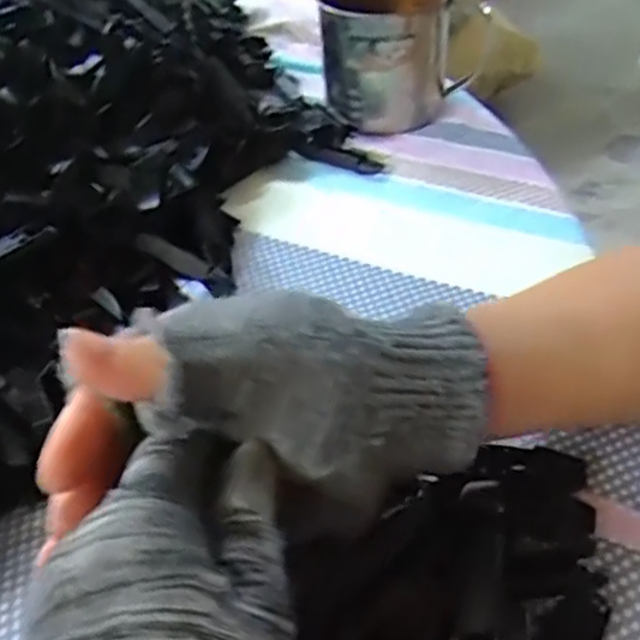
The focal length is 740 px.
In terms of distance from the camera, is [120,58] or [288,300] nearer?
[288,300]

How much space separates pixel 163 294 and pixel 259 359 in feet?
0.689

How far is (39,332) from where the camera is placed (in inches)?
14.09

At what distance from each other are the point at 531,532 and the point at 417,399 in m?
0.106

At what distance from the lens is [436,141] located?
0.516 meters

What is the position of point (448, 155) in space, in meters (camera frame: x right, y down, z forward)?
(0.087, -0.112, 0.500)

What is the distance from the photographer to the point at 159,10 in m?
0.530

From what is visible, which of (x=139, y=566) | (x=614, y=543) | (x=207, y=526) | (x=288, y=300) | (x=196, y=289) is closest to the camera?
(x=139, y=566)

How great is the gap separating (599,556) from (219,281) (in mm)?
228

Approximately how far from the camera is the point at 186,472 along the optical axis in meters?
0.211

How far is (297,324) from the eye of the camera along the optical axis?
0.221m

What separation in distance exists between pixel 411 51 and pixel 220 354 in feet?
1.167

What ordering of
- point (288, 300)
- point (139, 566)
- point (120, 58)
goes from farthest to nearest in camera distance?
point (120, 58) → point (288, 300) → point (139, 566)

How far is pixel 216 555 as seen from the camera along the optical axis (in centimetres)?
19.6

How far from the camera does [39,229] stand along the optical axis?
38.7 centimetres

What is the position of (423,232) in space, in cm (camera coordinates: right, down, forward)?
(6.7, -5.7, 47.7)

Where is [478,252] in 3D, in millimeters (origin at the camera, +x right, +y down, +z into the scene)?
(102, -43, 476)

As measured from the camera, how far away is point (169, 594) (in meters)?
0.177

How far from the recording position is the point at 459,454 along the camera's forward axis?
0.258m

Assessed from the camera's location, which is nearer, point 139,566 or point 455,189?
point 139,566

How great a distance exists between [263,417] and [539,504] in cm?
14.4

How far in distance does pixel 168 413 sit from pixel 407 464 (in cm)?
9.0

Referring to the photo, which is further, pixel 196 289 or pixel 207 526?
pixel 196 289
